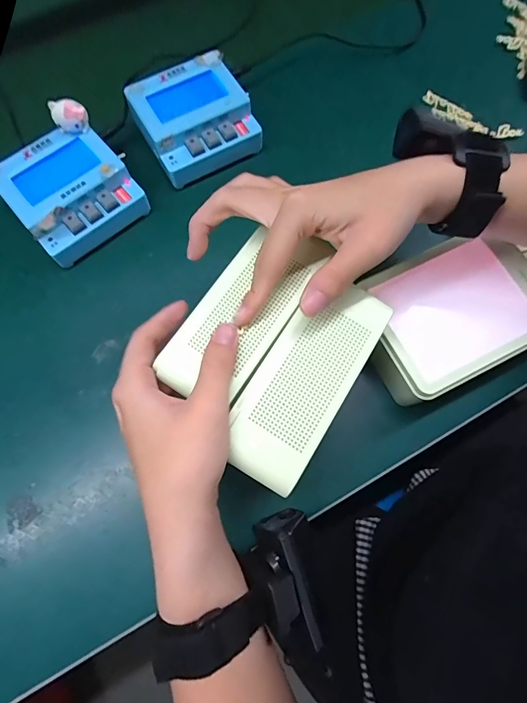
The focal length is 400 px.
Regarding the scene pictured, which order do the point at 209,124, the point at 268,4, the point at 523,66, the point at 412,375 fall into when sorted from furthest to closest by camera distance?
the point at 268,4 → the point at 523,66 → the point at 209,124 → the point at 412,375

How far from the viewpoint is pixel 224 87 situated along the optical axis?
1.261ft

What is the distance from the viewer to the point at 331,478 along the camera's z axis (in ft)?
1.108

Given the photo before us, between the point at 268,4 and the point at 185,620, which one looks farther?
the point at 268,4

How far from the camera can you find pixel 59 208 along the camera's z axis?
34.4 cm

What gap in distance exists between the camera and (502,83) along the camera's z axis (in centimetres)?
43.4

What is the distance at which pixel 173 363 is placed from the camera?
249 millimetres

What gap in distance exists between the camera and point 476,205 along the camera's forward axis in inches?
9.34

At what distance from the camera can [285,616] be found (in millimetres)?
225

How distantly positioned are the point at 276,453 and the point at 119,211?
0.875 feet

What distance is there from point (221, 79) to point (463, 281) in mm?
299

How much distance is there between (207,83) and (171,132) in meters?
0.070

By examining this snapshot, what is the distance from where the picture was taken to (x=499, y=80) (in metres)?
0.438

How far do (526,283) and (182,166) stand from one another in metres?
0.315

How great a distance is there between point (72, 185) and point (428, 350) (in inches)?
13.01

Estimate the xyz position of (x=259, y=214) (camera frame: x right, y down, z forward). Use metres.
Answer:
(-0.003, -0.084, 0.246)

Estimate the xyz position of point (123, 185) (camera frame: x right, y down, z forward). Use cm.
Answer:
(-13.0, -15.5, 37.1)

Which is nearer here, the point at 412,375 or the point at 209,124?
the point at 412,375

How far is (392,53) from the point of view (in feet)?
1.477

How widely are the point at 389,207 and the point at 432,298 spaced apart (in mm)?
110

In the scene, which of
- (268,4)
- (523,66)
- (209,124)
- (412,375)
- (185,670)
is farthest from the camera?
(268,4)

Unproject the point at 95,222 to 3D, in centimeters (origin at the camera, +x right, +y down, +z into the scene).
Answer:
(-15.2, -11.6, 36.1)

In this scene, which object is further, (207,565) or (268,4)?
(268,4)
